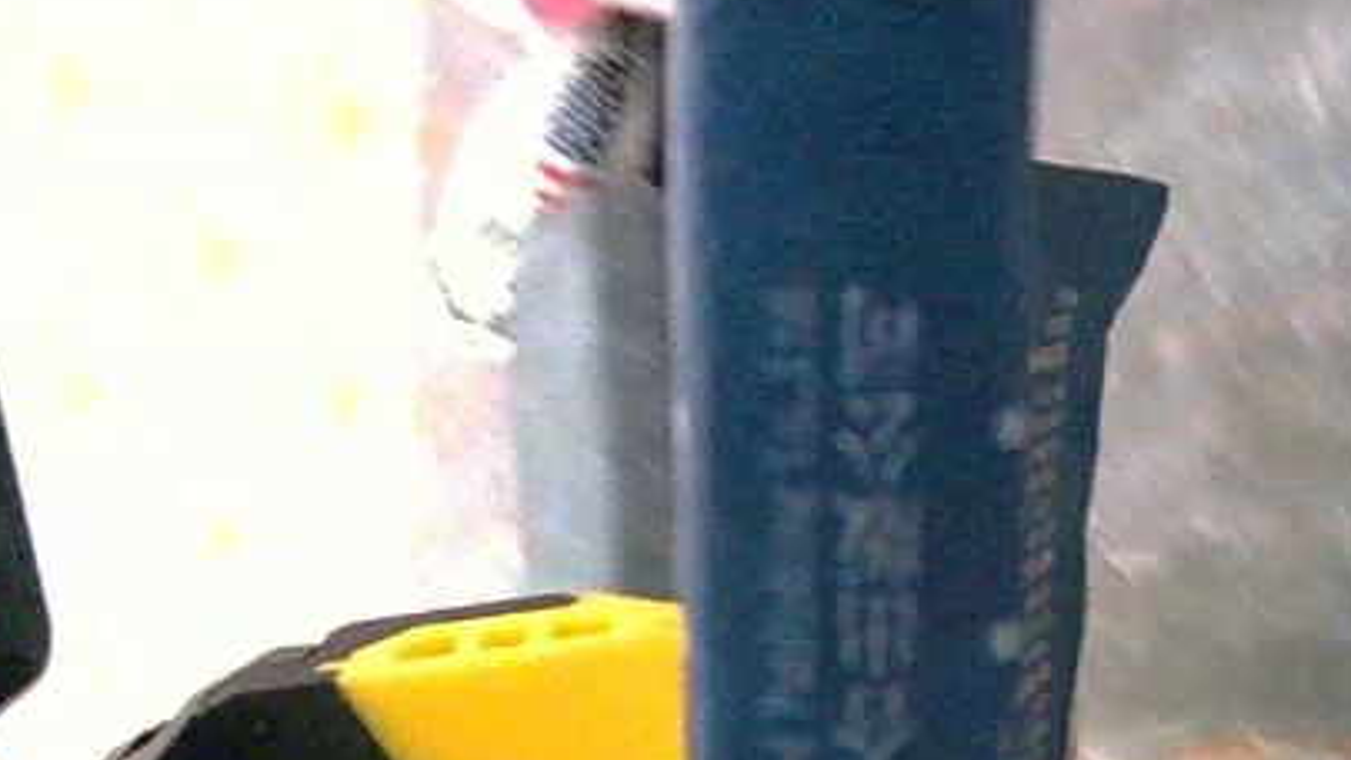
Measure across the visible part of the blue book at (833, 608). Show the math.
Real size ≈ 1.1 cm
Edges: (688, 608), (1022, 608)
Size in pixels = 1022 - 688 = 334 px
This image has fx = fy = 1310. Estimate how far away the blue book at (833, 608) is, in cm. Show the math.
Distance = focal length · real size / size in pixels = 1310 · 1.1 / 334 = 4.3 cm
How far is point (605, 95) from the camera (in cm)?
31.5
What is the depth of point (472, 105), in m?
0.527
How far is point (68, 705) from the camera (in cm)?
65.6
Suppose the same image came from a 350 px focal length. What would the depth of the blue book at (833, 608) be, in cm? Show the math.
Distance = focal length · real size / size in pixels = 350 · 1.1 / 334 = 1.2 cm
